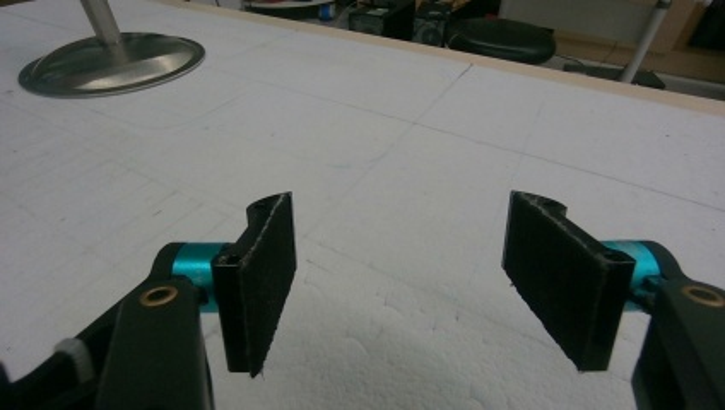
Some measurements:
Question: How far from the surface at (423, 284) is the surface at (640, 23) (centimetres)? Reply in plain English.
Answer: The segment joining the surface at (640, 23) and the surface at (423, 284) has a length of 189.3 centimetres.

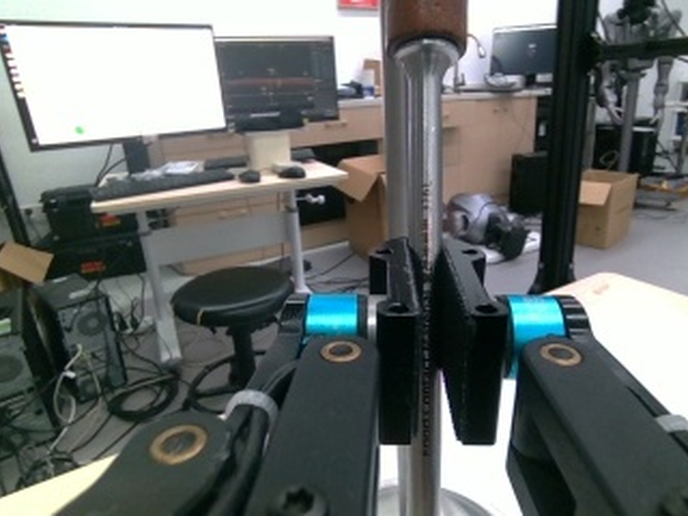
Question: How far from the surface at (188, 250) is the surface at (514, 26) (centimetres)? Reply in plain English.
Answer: The segment joining the surface at (514, 26) and the surface at (188, 250) has a length of 303.1 centimetres.

